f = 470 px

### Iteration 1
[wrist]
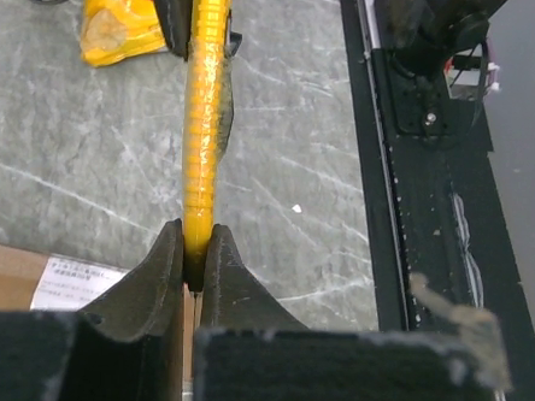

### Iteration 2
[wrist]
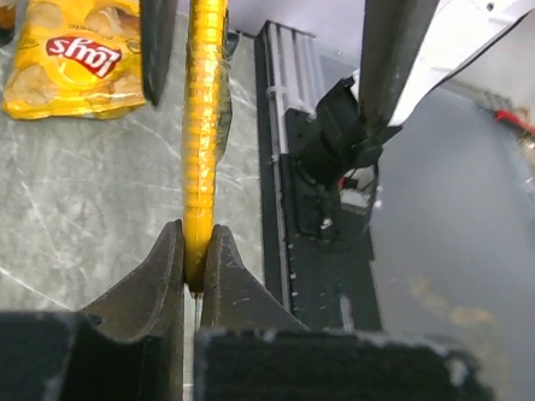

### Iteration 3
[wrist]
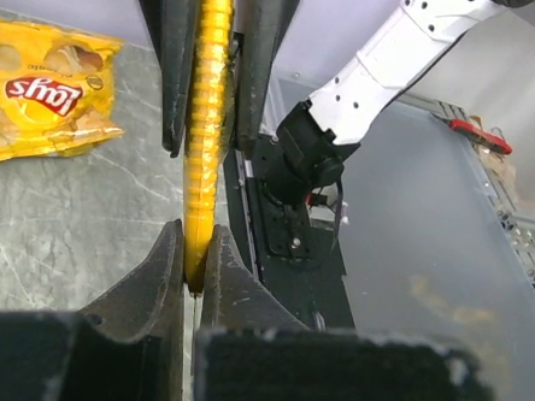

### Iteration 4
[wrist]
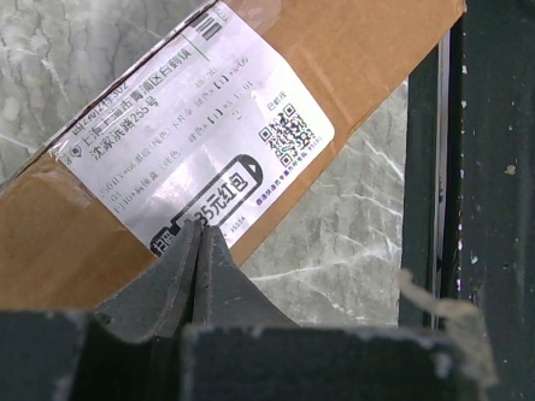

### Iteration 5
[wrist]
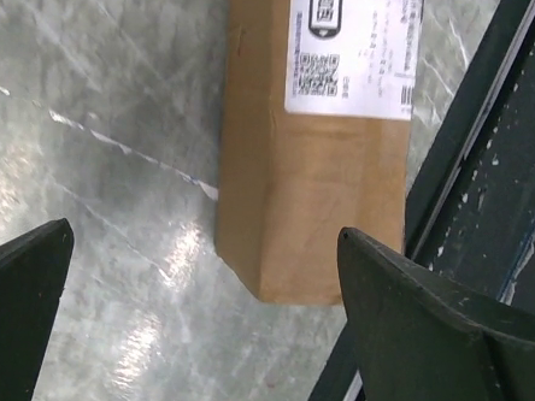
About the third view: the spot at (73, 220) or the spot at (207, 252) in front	The spot at (207, 252)
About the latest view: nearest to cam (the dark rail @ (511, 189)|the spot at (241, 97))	The spot at (241, 97)
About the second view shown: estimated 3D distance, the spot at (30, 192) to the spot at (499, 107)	89.5 cm
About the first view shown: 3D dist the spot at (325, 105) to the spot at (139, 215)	24.2 cm
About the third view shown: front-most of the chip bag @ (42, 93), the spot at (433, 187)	The chip bag @ (42, 93)
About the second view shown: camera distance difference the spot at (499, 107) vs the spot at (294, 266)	42.7 cm
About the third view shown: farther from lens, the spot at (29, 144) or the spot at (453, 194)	The spot at (453, 194)
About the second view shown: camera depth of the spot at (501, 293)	69.9 cm
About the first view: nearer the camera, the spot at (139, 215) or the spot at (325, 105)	The spot at (139, 215)
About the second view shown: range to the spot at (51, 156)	47.2 cm
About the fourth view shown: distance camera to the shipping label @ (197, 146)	14.9 cm
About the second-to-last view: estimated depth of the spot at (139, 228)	14.3 cm
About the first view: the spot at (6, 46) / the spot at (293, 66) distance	32.3 cm
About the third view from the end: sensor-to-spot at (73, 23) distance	68.6 cm
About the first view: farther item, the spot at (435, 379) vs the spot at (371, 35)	The spot at (371, 35)
